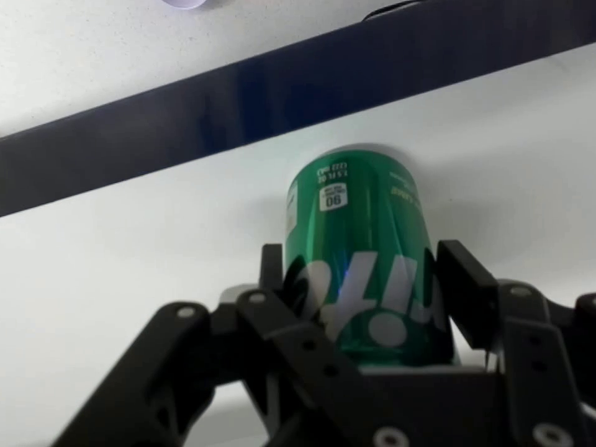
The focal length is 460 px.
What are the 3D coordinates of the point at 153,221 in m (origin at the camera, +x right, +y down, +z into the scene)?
(-0.067, -0.001, 0.207)

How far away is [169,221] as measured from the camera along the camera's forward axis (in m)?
0.208

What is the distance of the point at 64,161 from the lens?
0.696ft

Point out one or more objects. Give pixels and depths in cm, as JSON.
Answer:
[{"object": "sprite can", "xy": [358, 217], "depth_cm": 15.5}, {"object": "flat white bottom shelf", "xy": [93, 279], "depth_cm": 22.8}]

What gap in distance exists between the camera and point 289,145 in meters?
0.189

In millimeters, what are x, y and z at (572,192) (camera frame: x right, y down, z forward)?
(129, -15, 222)

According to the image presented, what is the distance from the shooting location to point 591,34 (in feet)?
0.594

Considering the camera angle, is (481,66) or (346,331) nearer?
(346,331)

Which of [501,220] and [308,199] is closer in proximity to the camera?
[308,199]

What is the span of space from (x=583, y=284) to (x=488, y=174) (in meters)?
0.109

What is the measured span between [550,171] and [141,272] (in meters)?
0.201

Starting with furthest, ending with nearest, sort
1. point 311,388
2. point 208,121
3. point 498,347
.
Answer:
point 208,121, point 498,347, point 311,388

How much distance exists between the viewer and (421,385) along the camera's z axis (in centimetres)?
9.5

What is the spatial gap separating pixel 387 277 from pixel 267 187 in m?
0.081

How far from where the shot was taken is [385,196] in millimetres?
164

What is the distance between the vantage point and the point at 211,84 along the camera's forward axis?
0.728 ft

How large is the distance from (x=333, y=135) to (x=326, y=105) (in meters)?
0.013

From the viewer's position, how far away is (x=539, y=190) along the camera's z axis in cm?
21.9
